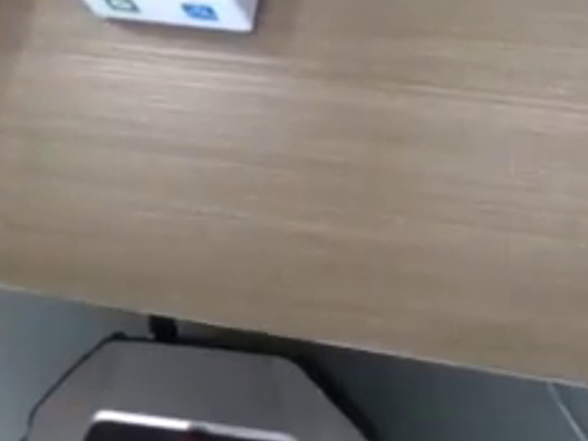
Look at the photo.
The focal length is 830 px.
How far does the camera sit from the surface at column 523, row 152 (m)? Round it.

0.41 metres.

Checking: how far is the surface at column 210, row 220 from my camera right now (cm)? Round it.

43 centimetres.

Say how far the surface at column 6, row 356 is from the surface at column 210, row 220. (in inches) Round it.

35 inches.

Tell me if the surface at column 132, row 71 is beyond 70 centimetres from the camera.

No.

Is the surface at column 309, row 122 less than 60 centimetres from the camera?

Yes.

